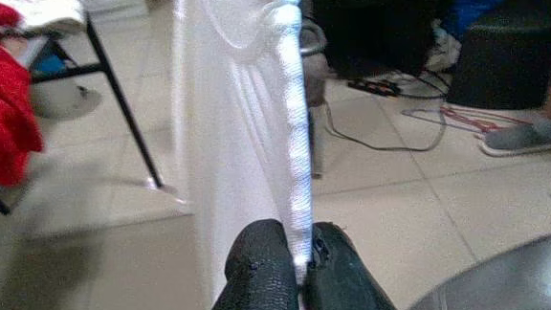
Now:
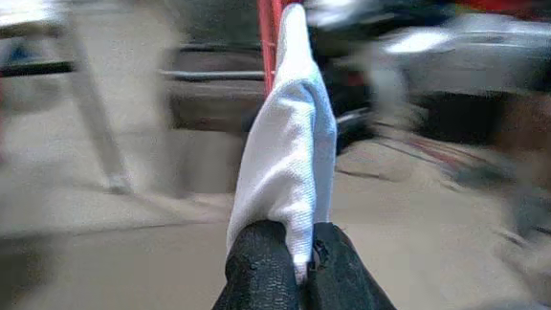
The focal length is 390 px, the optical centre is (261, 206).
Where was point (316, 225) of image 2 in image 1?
on the gripper
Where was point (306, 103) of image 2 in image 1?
moved
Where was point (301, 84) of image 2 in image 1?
moved
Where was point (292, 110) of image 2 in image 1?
moved
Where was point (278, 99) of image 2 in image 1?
moved
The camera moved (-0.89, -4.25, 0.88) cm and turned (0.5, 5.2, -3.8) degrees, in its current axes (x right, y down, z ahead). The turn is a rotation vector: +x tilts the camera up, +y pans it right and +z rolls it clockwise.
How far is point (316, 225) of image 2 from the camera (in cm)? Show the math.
Same point in image 1: it moves with the camera, so can't triangulate
Estimated depth ≈ 8.5 cm
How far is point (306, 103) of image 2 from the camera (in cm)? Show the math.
Same point in image 1: it moved, so can't triangulate
Estimated depth ≈ 8.3 cm
